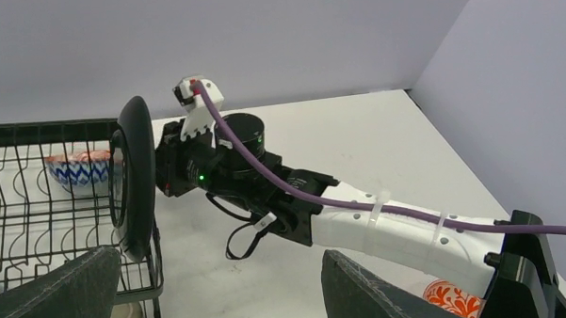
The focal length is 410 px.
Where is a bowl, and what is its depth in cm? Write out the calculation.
Position in the image: (77, 168)
Edge pixels: (77, 151), (77, 195)
Span in the image = 195 - 151 = 44 px
Physical span ~ 7.2 cm
Depth = focal length * physical span / span in the image = 410 * 7.2 / 44 = 67.1 cm
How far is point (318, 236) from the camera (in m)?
0.461
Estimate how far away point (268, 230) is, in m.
0.484
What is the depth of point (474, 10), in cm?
84.4
